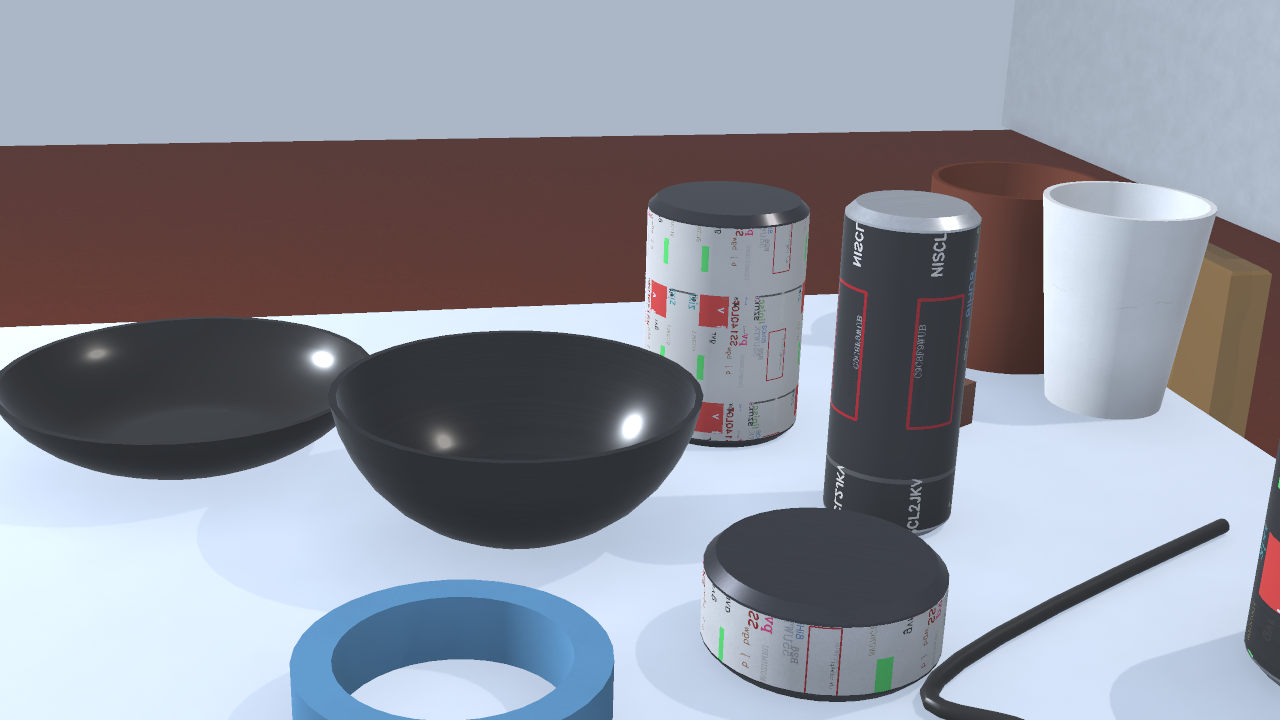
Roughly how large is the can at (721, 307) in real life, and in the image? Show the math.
Physical span ≈ 12.4 cm
Endpoints: (713, 446), (730, 181)
Span in the image = √((730 − 713)² + (446 − 181)²) = 266 px
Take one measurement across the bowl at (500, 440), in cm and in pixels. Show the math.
Physical span ≈ 13.2 cm
Endpoints: (342, 440), (689, 440)
Span in the image = 689 − 342 = 347 px
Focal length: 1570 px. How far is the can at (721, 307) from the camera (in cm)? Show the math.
Distance from the camera = focal length × physical span ÷ span in the image = 1570 × 12.4 ÷ 266 = 73.2 cm
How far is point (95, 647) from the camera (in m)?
0.54
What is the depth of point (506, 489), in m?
0.57
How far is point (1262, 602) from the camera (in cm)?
53.9
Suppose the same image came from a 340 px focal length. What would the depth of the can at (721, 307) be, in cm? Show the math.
Distance from the camera = focal length × physical span ÷ span in the image = 340 × 12.4 ÷ 266 = 15.8 cm
